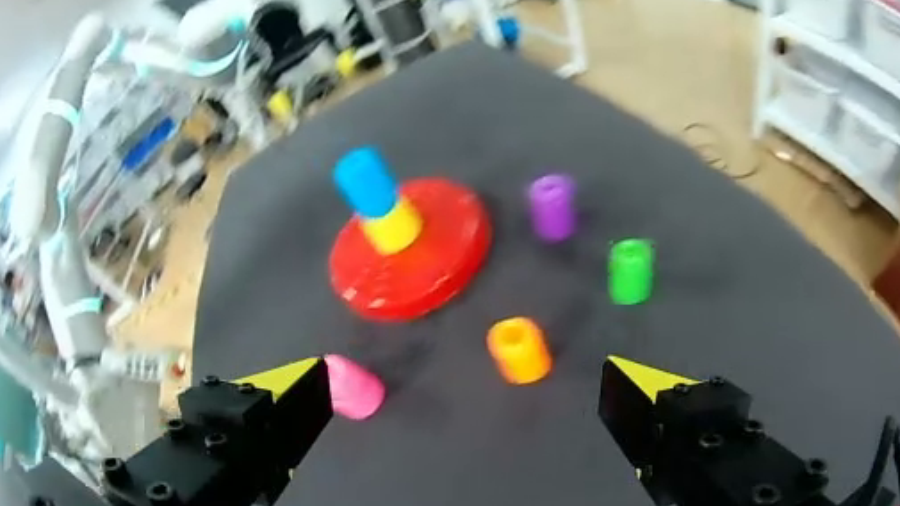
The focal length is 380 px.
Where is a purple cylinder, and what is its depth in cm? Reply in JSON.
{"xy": [553, 191], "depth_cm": 32.4}
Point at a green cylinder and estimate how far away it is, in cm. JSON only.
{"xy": [631, 257], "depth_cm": 25.6}
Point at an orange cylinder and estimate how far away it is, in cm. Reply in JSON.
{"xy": [517, 342], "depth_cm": 24.9}
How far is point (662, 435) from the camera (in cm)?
6.9
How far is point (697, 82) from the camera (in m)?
1.566
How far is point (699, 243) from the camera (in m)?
0.299
